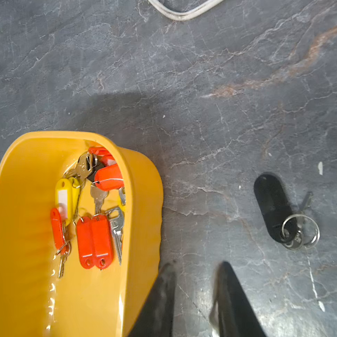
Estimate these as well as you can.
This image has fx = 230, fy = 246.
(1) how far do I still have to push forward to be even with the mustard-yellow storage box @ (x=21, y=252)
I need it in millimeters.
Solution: about 99 millimetres
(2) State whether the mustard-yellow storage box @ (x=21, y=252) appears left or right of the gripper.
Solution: left
